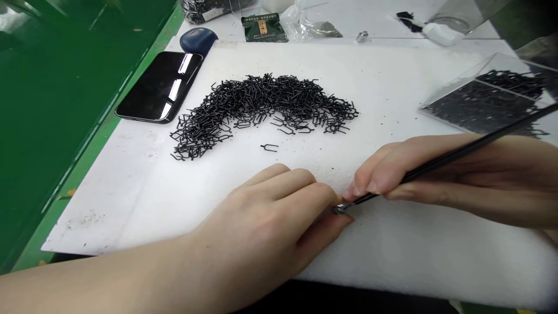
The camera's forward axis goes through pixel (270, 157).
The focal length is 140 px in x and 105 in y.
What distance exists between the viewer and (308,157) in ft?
0.48

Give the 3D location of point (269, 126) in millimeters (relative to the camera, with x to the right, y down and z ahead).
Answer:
(-1, -48, 162)

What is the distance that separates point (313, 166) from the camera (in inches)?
5.67

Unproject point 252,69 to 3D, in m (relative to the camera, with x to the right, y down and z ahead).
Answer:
(-0.026, -0.169, 0.199)

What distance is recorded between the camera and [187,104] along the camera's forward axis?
0.18m

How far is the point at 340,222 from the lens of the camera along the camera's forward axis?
108 millimetres

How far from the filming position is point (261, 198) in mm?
80

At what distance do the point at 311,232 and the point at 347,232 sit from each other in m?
0.05

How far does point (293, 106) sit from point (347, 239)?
18.6 cm

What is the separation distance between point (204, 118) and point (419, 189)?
7.81 inches

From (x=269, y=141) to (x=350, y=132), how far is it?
0.09m

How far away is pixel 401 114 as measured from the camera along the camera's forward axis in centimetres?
16.4

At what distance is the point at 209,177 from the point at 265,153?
66 millimetres

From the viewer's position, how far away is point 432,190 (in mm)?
81

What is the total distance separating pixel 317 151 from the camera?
0.15 m

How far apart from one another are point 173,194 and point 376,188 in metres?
0.17

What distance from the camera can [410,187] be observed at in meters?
0.08

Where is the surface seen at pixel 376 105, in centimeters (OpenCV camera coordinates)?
(13.0, -8.5, 17.0)
